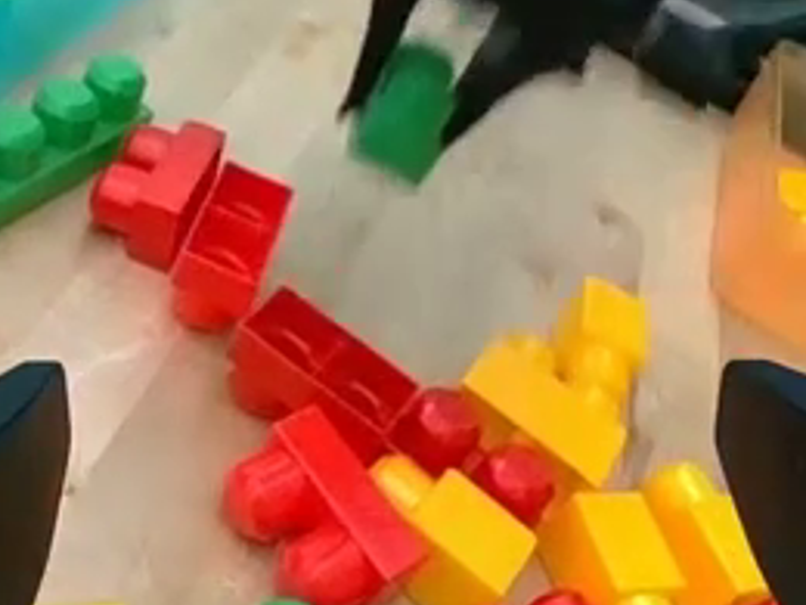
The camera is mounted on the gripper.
1. Quick check: is the red block at (302, 497) less than 8 centimetres wide? Write 1 for yes and 0 for no.
1
2. In the picture, would the yellow block at (695, 513) be moved right or left to get to the red block at (302, 497)?
left
